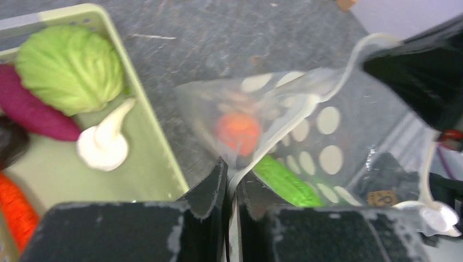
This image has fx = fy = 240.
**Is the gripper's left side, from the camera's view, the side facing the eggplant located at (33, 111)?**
Yes

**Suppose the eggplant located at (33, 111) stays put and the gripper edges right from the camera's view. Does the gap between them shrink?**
No

